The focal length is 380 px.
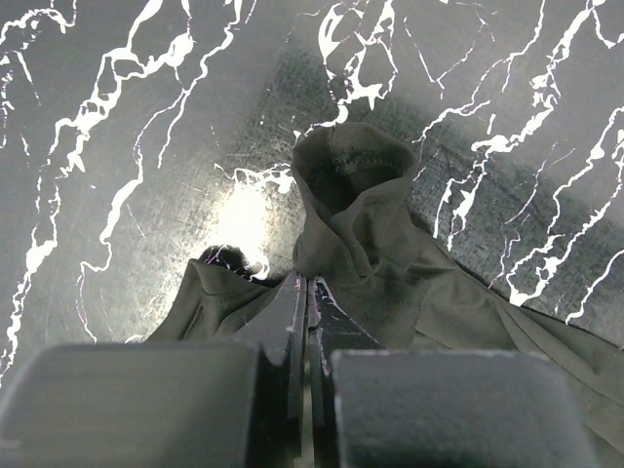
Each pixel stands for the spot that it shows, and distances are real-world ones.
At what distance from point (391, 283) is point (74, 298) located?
0.209m

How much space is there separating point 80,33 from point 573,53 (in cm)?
28.5

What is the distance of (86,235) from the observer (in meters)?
0.245

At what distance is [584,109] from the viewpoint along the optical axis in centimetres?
21.4

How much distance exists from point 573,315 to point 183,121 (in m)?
0.268

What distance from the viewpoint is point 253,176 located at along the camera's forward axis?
0.232 meters

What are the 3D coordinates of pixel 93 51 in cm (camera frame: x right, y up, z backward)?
(-13.2, 11.2, -22.6)

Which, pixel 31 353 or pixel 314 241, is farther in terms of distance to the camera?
pixel 31 353

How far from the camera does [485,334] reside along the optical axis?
22.8 centimetres

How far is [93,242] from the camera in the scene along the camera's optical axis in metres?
0.246

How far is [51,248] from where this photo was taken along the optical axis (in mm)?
248

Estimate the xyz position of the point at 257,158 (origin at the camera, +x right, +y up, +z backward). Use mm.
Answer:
(-34, 48, -230)

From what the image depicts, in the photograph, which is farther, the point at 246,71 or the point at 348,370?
the point at 246,71

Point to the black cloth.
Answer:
(351,205)

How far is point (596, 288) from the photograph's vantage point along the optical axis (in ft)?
0.753

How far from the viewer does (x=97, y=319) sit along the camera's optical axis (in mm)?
254

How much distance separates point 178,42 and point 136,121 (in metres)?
0.054

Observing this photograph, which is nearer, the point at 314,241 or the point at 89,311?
the point at 314,241
